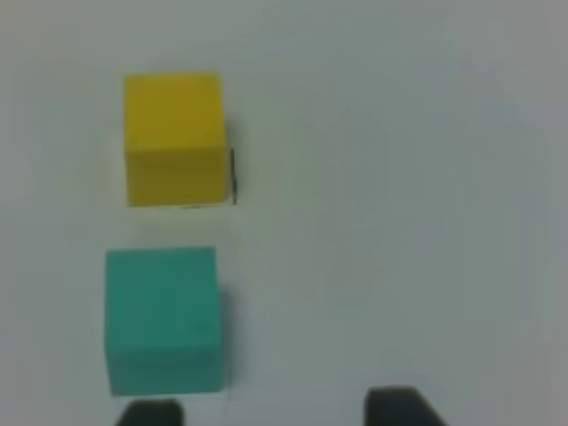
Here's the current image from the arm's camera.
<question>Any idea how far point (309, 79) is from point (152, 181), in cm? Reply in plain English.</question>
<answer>roughly 10 cm</answer>
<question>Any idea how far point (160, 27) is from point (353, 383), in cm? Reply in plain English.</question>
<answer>roughly 20 cm</answer>
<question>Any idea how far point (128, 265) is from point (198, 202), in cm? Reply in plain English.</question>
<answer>roughly 7 cm</answer>
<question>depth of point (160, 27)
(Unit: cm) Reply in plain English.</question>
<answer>49 cm, roughly.</answer>
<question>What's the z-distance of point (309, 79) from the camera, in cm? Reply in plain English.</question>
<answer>About 48 cm from the camera.</answer>
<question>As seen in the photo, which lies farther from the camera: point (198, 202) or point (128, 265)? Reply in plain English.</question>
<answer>Point (198, 202) is further.</answer>
